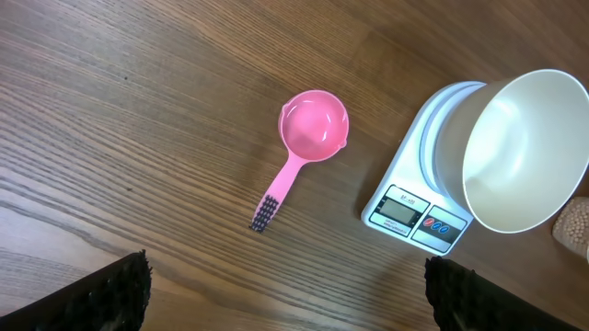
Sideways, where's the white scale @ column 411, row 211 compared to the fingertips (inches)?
Best guess: 5.8 inches to the right.
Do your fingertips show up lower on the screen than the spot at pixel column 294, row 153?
Yes.
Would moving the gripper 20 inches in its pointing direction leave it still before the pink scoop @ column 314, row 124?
No
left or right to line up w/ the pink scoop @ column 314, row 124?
Right!
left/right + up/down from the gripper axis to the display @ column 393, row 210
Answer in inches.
To center the display @ column 393, row 210 on the tool axis, the gripper moves 4.8 inches to the right and 5.5 inches down.
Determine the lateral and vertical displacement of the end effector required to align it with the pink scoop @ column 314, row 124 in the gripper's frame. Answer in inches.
It's 0.9 inches to the right and 1.3 inches down in the gripper's frame.
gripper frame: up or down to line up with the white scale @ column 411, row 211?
The gripper should go down.
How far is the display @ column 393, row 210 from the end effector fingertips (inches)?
The gap is 11.9 inches.
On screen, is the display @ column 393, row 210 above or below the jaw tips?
The display @ column 393, row 210 appears above the jaw tips in the photo.
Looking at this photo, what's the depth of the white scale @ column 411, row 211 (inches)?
It's roughly 14.8 inches from the lens.
